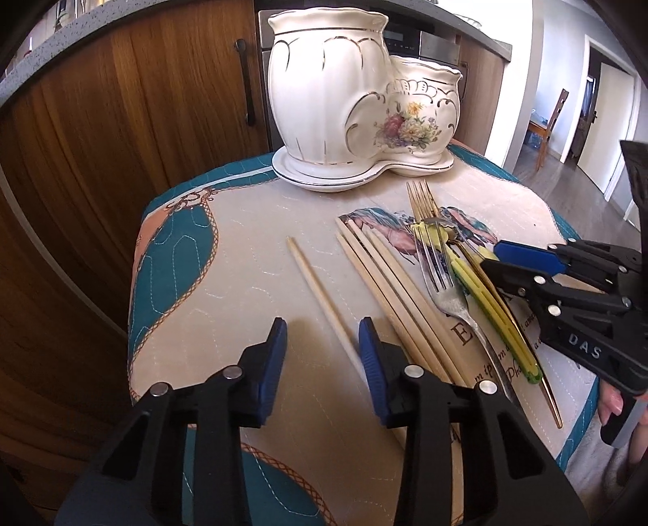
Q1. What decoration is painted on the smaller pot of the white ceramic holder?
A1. A colourful bunch of flowers

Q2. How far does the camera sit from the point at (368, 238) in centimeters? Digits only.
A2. 17.2

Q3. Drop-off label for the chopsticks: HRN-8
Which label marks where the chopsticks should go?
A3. HRN-8

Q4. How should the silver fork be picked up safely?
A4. Grip it by the handle, keeping clear of the pointed tines.

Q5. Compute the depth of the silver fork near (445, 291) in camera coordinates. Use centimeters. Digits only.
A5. 14.0

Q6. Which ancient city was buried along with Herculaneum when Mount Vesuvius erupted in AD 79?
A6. Pompeii

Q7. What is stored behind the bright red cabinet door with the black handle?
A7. The cabinet door is brown wood rather than bright red, and it is closed, so its contents can't be seen.

